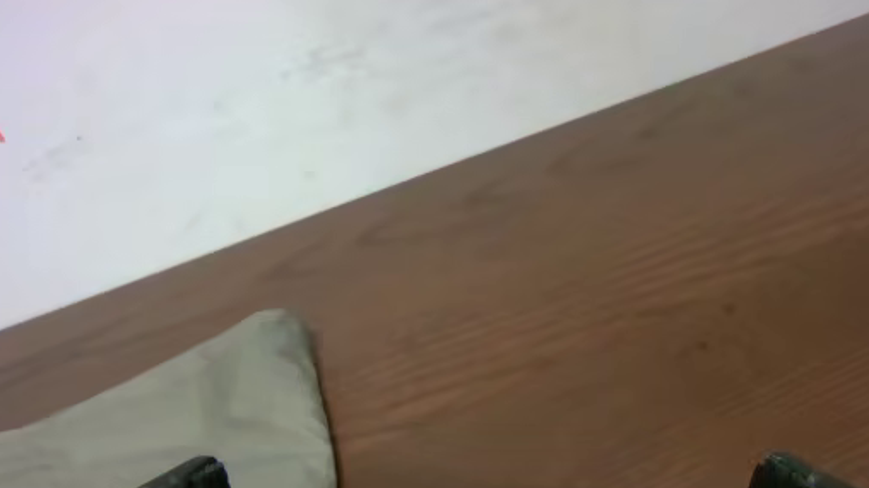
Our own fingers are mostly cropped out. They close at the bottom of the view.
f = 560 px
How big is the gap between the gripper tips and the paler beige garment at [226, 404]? ~29.5 centimeters
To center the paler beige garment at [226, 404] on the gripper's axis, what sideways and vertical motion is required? left: 16.2 centimeters / down: 14.1 centimeters
